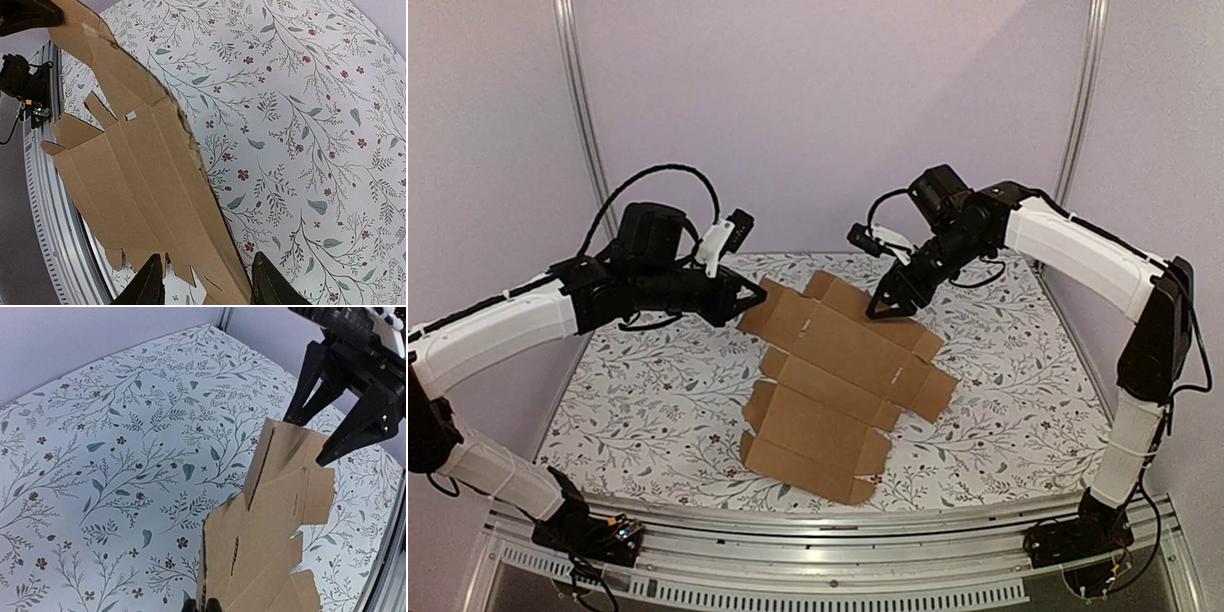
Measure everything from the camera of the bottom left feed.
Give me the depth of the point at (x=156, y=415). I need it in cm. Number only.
49.9
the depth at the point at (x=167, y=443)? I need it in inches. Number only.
18.3
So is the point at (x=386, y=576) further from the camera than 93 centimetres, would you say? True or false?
False
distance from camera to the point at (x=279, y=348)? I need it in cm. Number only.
74.9
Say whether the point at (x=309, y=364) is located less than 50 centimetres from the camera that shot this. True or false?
True
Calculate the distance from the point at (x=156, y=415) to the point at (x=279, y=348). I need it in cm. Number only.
47.2
